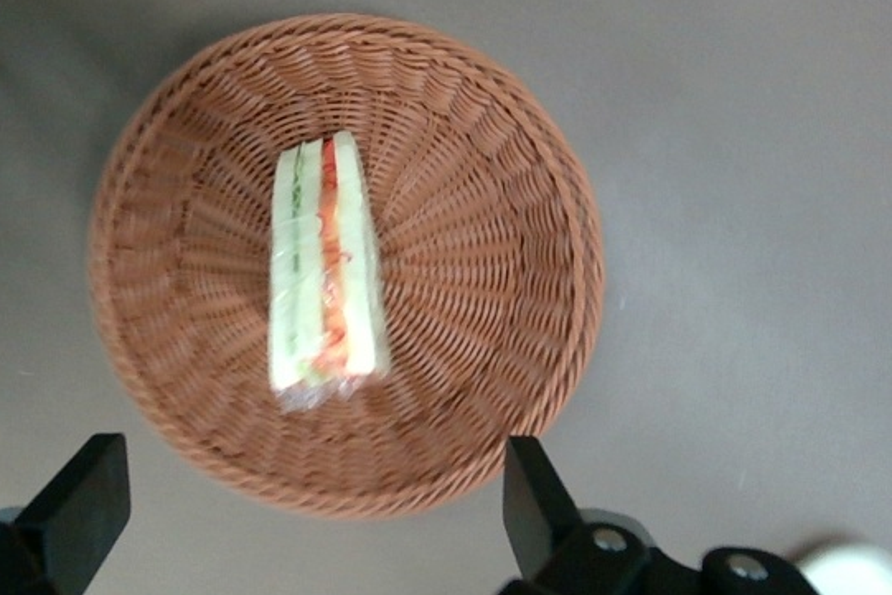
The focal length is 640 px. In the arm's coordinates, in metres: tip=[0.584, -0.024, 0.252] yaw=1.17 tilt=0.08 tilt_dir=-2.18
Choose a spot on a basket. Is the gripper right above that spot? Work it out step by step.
Basket: pixel (472, 264)
Where the gripper would land: (367, 302)
Error right in the image ≈ 0.058 m
Error up in the image ≈ 0.003 m
Image right, in the arm's axes = (cos(yaw), sin(yaw)) = (cos(1.17), sin(1.17)) = (0.390, 0.921)
Image up, in the arm's axes = (-sin(yaw), cos(yaw)) = (-0.921, 0.390)
Move = error right · image right + error up · image up = 0.058 · (0.390, 0.921) + 0.003 · (-0.921, 0.390) = (0.020, 0.055) m
New position = tip + move = (0.584, -0.024) + (0.020, 0.055) = (0.604, 0.031) m
Distance to move = √(0.020² + 0.055²) = 0.059 m
Lined up (within 0.02 m)? 0.059 ≥ 0.02, so no
